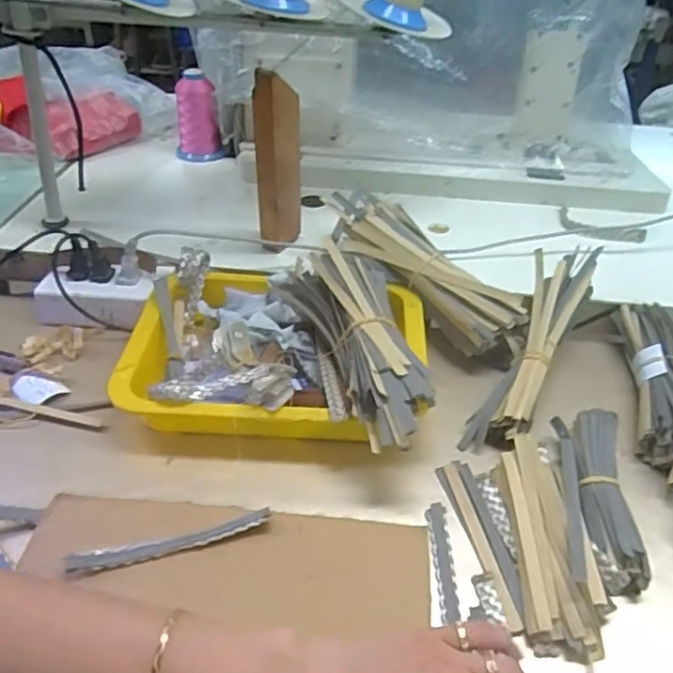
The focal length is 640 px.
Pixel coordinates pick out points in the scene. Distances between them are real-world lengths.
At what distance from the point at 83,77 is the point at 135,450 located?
0.661 metres

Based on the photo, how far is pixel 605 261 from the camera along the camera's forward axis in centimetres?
70.9

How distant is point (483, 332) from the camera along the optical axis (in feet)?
1.872

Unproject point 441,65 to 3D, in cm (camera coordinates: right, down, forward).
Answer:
(12.5, -32.3, 76.4)

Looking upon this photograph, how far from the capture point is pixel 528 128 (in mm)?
846

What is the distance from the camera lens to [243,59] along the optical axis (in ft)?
2.617

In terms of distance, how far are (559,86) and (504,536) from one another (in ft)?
2.024

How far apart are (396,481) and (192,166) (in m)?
0.544

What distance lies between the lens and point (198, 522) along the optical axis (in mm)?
448

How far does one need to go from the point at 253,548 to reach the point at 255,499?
0.133 ft

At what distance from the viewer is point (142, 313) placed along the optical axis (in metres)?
0.581

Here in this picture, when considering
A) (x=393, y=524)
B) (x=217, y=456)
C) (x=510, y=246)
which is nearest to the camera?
(x=393, y=524)

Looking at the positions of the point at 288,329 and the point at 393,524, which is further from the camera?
the point at 288,329

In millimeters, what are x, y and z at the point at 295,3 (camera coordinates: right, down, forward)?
(-39, -320, 614)

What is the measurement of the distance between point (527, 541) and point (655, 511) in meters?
0.110

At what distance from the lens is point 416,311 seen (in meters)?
0.613

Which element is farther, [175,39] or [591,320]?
[175,39]

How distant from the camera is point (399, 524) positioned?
0.457 meters

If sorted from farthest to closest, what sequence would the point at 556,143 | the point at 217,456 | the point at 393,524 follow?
the point at 556,143
the point at 217,456
the point at 393,524

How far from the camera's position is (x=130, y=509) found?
45.5 centimetres

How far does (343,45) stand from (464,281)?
33.8 centimetres

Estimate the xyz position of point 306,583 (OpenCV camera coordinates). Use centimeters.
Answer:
(-1.9, 16.0, 41.6)

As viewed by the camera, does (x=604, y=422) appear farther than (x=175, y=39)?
No
